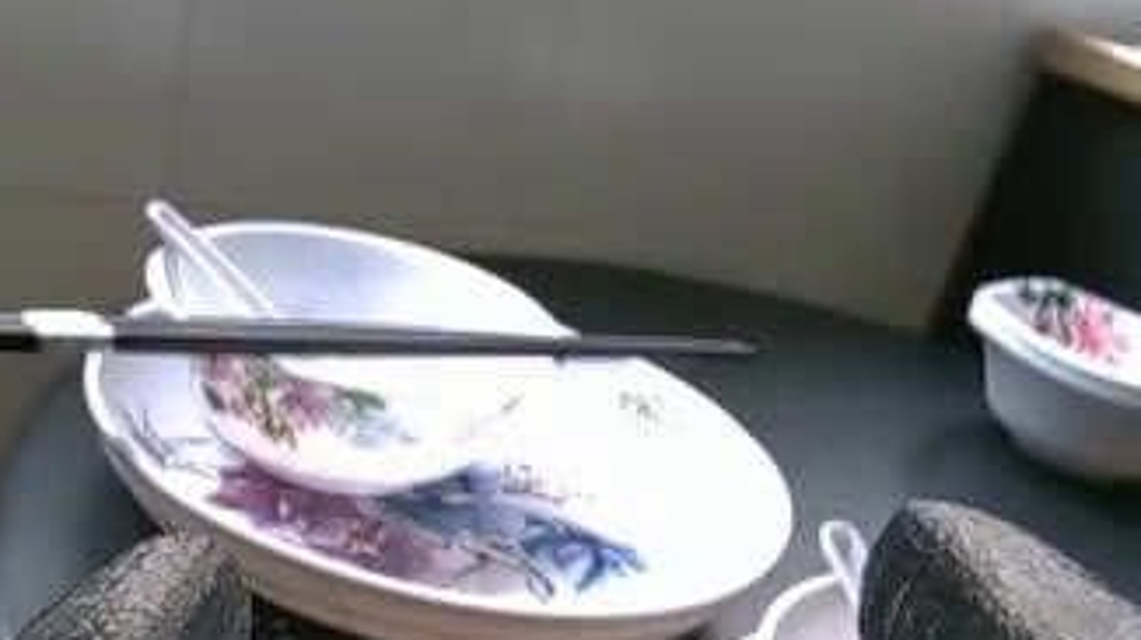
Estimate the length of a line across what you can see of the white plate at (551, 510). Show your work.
True span ≈ 19.2 cm
Opposite edges: (143, 505), (790, 513)
Span in the image = √((790 - 143)² + (513 - 505)²) = 647 px
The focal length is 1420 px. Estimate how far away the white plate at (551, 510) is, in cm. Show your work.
Depth = focal length × true span / span in the image = 1420 × 19.2 / 647 = 42.1 cm
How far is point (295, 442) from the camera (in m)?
0.418
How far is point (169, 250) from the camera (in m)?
0.455
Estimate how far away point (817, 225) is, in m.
0.846
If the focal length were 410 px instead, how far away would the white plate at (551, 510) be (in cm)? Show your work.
Depth = focal length × true span / span in the image = 410 × 19.2 / 647 = 12.2 cm
